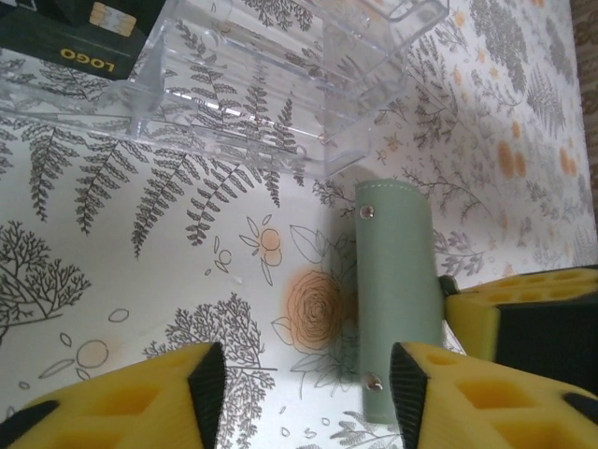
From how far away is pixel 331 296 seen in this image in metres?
0.189

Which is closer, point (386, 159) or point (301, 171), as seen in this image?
point (301, 171)

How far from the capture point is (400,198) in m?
0.172

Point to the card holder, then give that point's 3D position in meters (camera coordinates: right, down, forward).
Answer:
(397, 281), at (0.043, 0.025, 0.166)

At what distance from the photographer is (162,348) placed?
0.132m

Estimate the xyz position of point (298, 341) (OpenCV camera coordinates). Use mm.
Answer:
(-2, 55, 172)

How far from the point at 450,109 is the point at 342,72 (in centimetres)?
13.1

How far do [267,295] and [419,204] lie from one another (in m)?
0.085

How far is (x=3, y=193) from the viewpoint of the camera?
0.352 ft

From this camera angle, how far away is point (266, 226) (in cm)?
16.8

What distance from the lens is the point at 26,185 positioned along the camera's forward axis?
0.111 m

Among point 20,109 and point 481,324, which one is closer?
point 20,109

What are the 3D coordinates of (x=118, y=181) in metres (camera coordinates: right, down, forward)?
(-0.065, -0.015, 0.129)

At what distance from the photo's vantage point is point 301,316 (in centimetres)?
17.5

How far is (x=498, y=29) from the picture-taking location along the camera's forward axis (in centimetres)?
39.8

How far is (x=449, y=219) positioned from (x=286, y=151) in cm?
15.9

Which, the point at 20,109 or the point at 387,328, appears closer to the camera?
the point at 20,109

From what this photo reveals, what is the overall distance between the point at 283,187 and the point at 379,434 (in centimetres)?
14.6

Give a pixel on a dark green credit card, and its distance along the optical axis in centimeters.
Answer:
(75, 47), 11.2 centimeters
